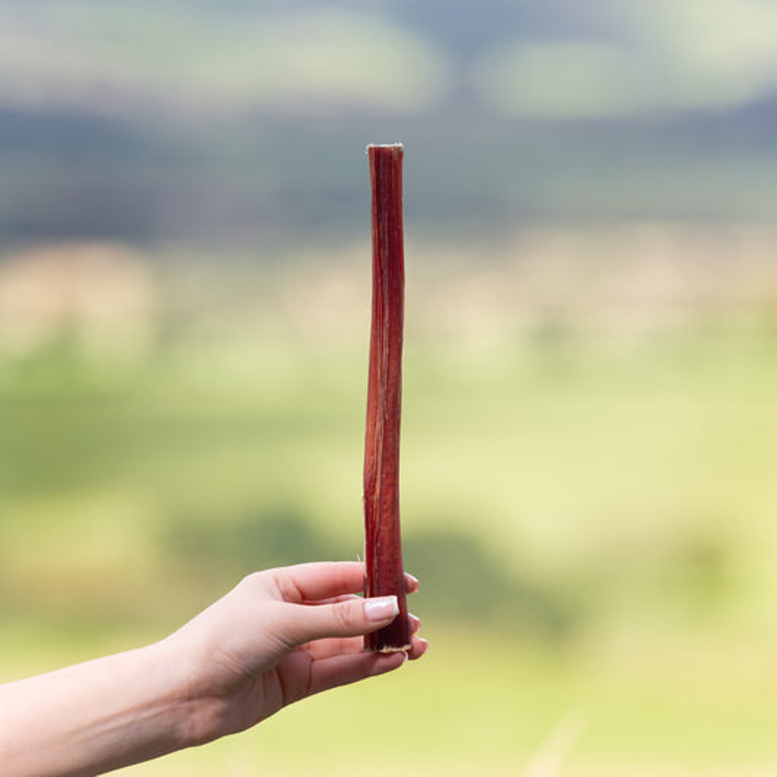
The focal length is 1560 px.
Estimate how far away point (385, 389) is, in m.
0.91
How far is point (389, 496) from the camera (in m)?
0.92
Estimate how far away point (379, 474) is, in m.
0.91
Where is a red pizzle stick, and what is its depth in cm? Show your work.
Pixel: (387, 398)
Opposite edges: (382, 647), (387, 149)
Size in pixels = √((387 − 382)² + (647 − 149)²) = 498 px
Actual size ≈ 29.0 cm
Depth = focal length × actual size ÷ size in pixels = 1560 × 29.0 ÷ 498 = 90.8 cm
